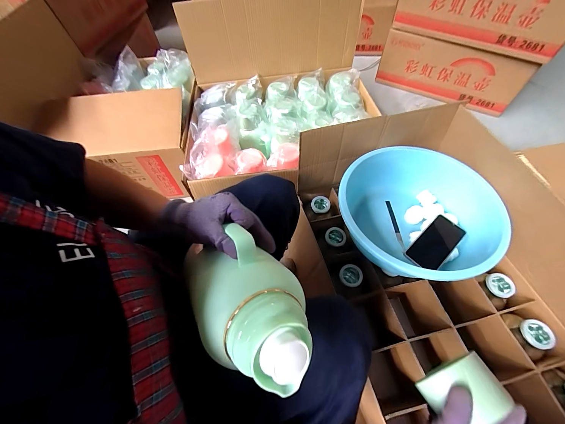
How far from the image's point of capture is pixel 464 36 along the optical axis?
1.04m

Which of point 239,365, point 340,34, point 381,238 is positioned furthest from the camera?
point 340,34

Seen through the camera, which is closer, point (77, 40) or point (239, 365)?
point (239, 365)

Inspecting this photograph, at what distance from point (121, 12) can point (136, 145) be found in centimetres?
72.1

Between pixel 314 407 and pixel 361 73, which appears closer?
pixel 314 407

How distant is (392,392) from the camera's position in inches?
25.51

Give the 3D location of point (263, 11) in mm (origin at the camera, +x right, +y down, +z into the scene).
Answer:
(-72, -759, 905)

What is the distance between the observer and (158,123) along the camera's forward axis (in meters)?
0.89

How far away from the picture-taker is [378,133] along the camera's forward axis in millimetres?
630

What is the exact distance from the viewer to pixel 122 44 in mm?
1102

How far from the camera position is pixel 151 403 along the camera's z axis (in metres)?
0.21

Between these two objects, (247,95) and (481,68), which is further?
(481,68)

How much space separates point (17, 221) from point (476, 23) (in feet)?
5.00

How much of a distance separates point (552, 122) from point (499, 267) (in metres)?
1.28

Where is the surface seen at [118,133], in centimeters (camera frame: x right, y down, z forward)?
(-60.7, -29.0, 88.8)

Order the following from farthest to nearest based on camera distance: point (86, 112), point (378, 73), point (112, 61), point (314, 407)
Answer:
point (378, 73) → point (112, 61) → point (86, 112) → point (314, 407)

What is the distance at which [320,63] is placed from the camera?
1.18 meters

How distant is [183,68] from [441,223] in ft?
3.74

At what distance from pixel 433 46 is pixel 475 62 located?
198 millimetres

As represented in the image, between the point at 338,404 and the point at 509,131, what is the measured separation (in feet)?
5.18

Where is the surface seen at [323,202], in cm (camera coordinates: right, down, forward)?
(12.6, -3.0, 74.1)

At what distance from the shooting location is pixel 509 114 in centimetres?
126.2

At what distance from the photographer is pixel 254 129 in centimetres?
91.5
